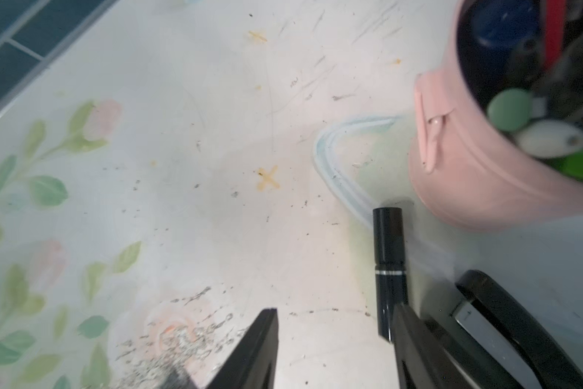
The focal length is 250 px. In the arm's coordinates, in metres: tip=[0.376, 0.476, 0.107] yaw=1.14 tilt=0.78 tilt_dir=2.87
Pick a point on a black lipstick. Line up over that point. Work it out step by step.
Black lipstick: at (388, 251)
Going straight down, the gripper lands at: (349, 289)
Offset right in the picture ~ 0.029 m
Offset up in the picture ~ 0.024 m
Picture right, in the arm's axes = (cos(yaw), sin(yaw)) = (cos(1.14), sin(1.14)) = (0.418, 0.909)
Picture up, in the arm's axes = (-sin(yaw), cos(yaw)) = (-0.909, 0.418)
Move = offset right * picture right + offset up * picture up = 0.029 * (0.418, 0.909) + 0.024 * (-0.909, 0.418) = (-0.010, 0.036) m
Goal = tip + move = (0.376, 0.476) + (-0.010, 0.036) = (0.366, 0.512) m
Length of the move = sqrt((-0.010)**2 + 0.036**2) = 0.037 m
Lined up before the move (within 0.02 m)? 0.037 >= 0.02, so no
